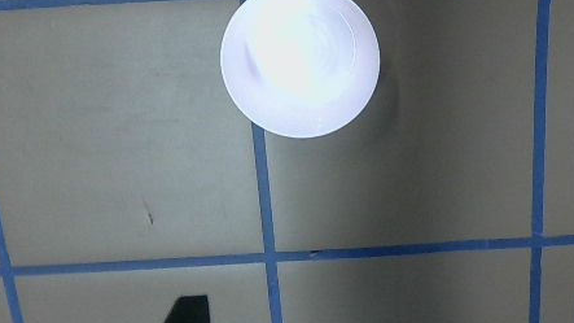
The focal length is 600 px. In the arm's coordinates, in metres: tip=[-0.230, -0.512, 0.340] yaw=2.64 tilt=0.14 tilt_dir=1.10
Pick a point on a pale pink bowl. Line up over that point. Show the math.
Pale pink bowl: at (301, 59)
Where the gripper would land: (358, 60)
Offset right in the picture ~ -0.046 m
Offset up in the picture ~ -0.001 m
Picture right, in the arm's axes = (cos(yaw), sin(yaw)) = (cos(2.64), sin(2.64)) = (-0.877, 0.481)
Picture up, in the arm's axes = (-sin(yaw), cos(yaw)) = (-0.481, -0.877)
Move = offset right * picture right + offset up * picture up = -0.046 * (-0.877, 0.481) + (-0.001) * (-0.481, -0.877) = (0.041, -0.021) m
Goal = tip + move = (-0.230, -0.512) + (0.041, -0.021) = (-0.189, -0.533) m
Distance to move = sqrt(0.041**2 + (-0.021)**2) = 0.046 m
Lined up to begin with (within 0.02 m)? 0.046 >= 0.02, so no
